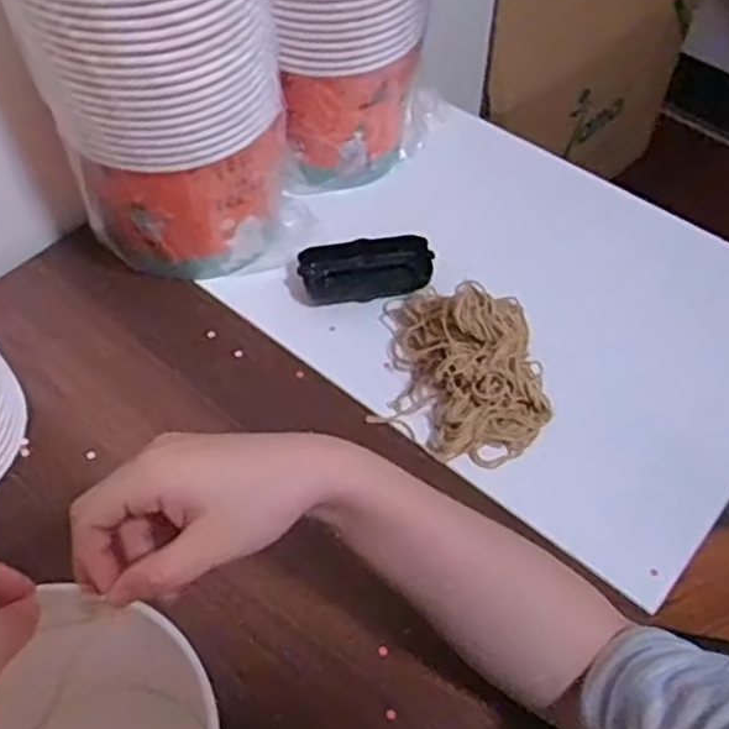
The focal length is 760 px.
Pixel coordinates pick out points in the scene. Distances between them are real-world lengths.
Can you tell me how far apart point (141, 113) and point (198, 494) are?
289 millimetres

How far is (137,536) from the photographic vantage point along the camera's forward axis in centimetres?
36.2

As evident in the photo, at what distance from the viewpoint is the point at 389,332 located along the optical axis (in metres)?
0.624

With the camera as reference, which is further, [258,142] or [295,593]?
[258,142]

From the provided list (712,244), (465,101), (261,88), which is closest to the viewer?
(261,88)

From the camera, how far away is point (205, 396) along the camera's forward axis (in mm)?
591

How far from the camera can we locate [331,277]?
647 mm

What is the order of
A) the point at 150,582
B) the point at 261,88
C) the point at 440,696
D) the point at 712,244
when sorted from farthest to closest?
1. the point at 712,244
2. the point at 261,88
3. the point at 440,696
4. the point at 150,582

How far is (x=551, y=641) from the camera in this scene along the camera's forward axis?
0.391 m

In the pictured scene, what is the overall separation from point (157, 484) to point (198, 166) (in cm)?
28.8

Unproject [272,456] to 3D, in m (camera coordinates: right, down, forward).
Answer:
(-0.042, 0.042, 0.346)

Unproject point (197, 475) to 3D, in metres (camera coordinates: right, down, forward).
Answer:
(-0.072, 0.048, 0.332)

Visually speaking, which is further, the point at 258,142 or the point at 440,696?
the point at 258,142

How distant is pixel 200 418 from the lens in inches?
22.68

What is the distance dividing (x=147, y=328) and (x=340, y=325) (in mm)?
158

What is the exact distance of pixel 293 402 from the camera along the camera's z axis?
0.586 m

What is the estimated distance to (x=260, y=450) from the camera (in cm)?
34.6

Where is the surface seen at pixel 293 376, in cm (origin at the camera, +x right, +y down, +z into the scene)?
(-5.6, 0.9, 60.1)

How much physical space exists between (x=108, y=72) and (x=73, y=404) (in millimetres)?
246

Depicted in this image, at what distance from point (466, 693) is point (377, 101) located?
465mm

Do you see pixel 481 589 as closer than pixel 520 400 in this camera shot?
Yes

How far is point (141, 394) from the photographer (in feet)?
1.945
